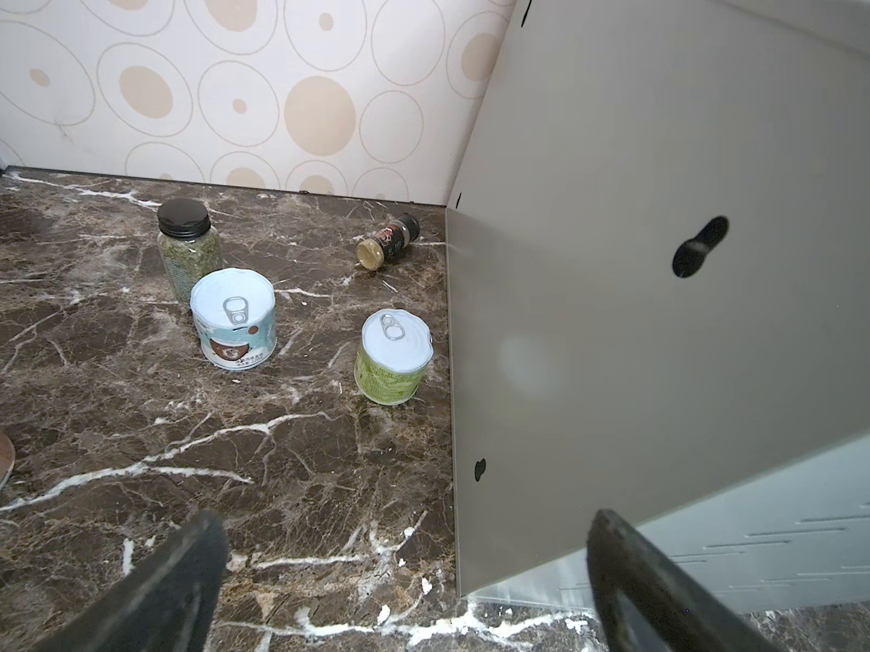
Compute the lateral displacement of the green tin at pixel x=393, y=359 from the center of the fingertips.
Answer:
0.7 cm left
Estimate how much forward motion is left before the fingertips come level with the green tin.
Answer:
24.2 cm
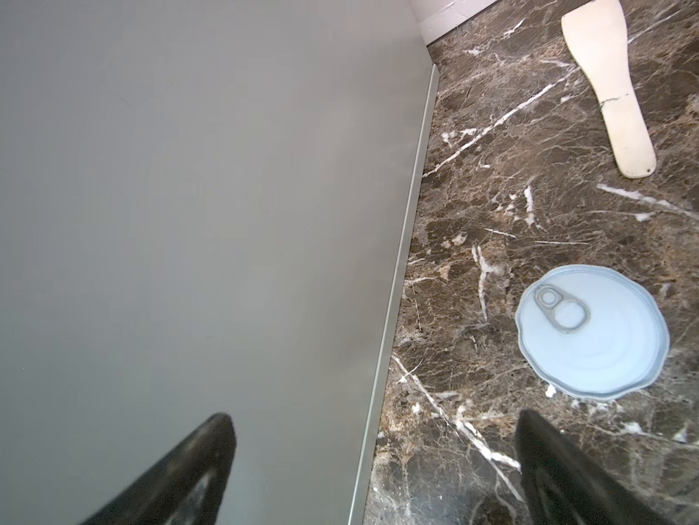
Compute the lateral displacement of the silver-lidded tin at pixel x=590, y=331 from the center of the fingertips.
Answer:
13.2 cm right
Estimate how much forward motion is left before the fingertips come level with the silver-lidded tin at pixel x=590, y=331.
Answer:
7.7 cm
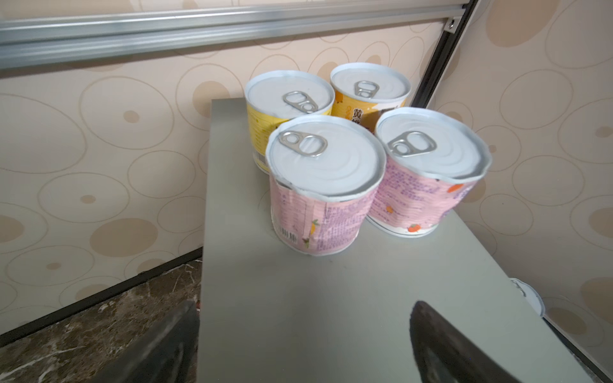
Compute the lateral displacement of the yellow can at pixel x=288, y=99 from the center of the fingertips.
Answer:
1.0 cm left
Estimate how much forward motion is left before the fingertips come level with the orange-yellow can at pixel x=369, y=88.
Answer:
15.1 cm
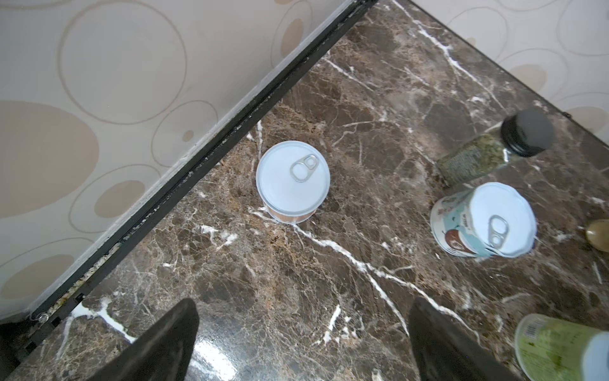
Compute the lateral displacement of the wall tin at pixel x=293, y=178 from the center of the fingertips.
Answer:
0.5 cm left
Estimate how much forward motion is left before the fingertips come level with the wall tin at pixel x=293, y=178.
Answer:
13.8 cm
